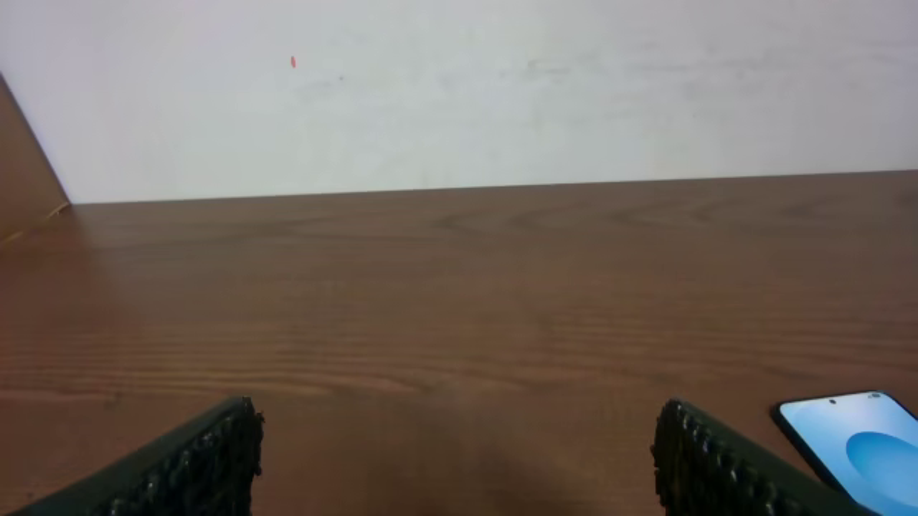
Question: lateral delta fingertips to the phone
No need to be exact.
Answer: right by 228 mm

Question: Give the along-axis distance from the fingertip plane to the phone. No need to be exact.
Answer: 127 mm

